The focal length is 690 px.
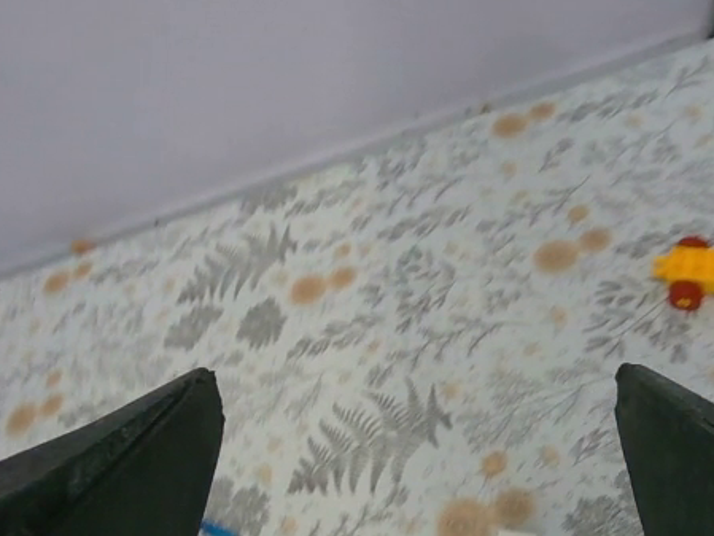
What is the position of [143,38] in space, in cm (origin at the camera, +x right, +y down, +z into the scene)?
(-22.2, -24.0, 75.7)

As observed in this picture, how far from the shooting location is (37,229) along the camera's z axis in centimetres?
96.6

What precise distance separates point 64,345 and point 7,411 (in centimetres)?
9.3

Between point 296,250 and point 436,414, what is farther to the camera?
point 296,250

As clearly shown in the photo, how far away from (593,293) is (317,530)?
315 millimetres

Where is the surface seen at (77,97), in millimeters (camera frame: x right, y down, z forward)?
(-311, -190, 809)

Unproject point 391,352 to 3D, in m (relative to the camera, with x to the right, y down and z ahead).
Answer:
(0.034, 0.080, 0.649)

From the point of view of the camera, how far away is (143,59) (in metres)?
0.774

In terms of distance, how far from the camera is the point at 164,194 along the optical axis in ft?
3.033

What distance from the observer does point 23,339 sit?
885mm

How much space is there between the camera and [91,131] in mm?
845

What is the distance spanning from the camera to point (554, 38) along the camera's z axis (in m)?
0.769

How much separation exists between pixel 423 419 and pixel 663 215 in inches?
11.51

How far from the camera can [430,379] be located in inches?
24.14

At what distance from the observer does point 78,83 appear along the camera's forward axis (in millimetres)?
795

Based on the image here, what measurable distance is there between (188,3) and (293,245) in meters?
0.271

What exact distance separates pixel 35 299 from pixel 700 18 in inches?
34.69

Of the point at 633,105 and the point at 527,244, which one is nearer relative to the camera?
the point at 527,244

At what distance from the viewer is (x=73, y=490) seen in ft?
0.296

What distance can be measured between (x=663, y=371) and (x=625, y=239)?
143 millimetres

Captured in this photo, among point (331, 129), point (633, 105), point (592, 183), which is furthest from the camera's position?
point (331, 129)

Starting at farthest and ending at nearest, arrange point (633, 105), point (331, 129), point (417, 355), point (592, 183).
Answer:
point (331, 129), point (633, 105), point (592, 183), point (417, 355)

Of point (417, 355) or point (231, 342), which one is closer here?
point (417, 355)
